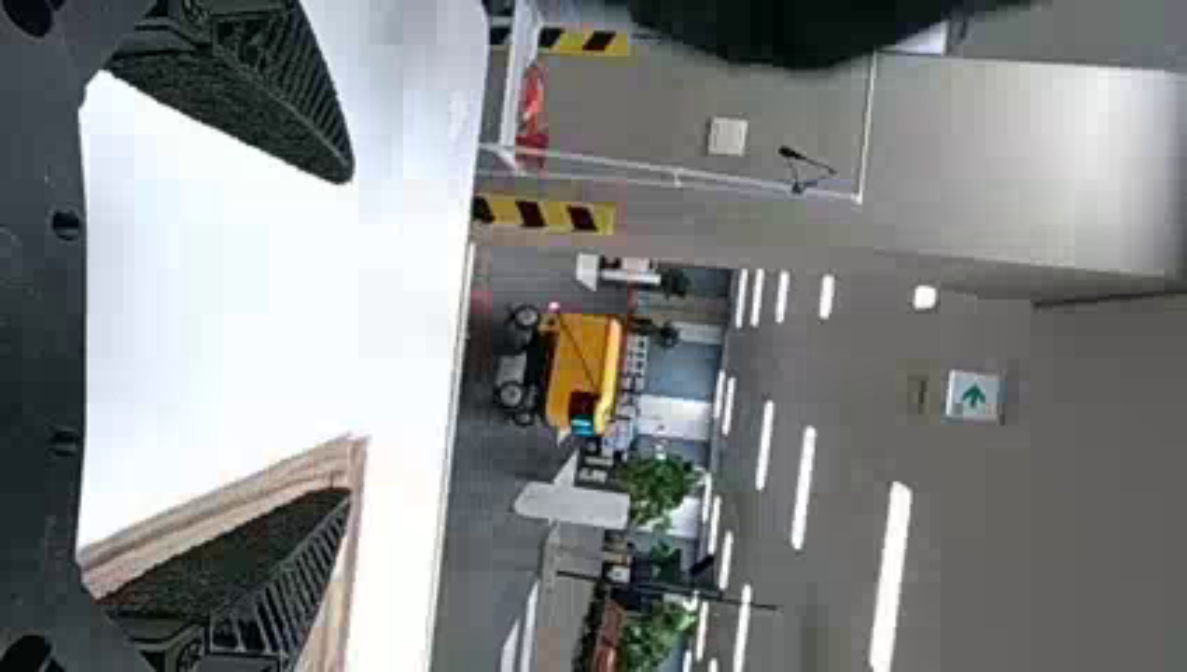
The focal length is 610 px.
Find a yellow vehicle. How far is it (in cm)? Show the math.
Position in the image: (558, 376)
Opposite edges: (551, 425), (566, 314)
Size in the image = sqrt((566 - 551)^2 + (425 - 314)^2) = 112 px
True size ≈ 73.1 cm
Distance from the camera = focal length * true size / size in the image = 610 * 73.1 / 112 = 398.1 cm
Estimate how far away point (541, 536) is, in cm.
628.1
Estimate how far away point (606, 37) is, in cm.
214.5
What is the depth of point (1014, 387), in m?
2.836
